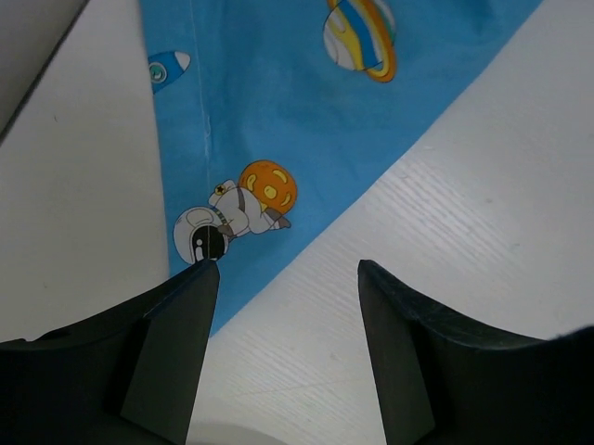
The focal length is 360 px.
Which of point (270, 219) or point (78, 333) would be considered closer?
point (78, 333)

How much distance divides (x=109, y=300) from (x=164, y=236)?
5.8 cm

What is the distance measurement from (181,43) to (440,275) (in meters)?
0.224

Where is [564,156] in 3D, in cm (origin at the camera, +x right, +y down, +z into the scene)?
(18.2, -4.9, 24.7)

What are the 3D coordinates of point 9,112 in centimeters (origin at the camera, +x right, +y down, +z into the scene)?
(-17.1, -6.8, 21.2)

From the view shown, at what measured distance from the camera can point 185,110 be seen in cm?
21.5

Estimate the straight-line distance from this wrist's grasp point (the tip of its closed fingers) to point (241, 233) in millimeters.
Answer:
90

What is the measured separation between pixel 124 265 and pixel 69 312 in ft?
0.163

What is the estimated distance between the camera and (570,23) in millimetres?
231

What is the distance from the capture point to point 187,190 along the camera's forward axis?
225 millimetres

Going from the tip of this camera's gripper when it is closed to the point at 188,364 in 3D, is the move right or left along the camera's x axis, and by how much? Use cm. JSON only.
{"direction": "left", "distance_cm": 2.8}

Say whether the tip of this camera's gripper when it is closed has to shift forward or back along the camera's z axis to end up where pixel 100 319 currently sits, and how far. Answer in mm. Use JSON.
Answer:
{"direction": "back", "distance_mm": 64}

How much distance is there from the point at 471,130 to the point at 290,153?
0.120m

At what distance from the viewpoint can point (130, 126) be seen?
21.7 cm

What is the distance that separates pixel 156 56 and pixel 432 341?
0.217 metres

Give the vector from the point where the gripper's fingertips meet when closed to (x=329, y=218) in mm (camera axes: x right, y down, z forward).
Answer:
(26, -22, 88)

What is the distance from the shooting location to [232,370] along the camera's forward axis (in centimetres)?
25.5

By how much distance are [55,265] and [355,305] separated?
0.199 m

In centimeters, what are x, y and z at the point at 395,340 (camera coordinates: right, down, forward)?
(2.4, 2.9, 9.2)

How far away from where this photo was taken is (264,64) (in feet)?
0.695

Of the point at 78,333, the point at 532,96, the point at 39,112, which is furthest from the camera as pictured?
the point at 532,96

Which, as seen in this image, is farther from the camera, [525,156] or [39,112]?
[525,156]

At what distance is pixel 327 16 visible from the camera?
0.211 metres

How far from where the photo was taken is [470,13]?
0.697ft

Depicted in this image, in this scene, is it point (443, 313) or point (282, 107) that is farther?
point (282, 107)

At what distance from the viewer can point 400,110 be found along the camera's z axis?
0.720ft

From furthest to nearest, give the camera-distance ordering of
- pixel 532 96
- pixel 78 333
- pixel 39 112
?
1. pixel 532 96
2. pixel 39 112
3. pixel 78 333
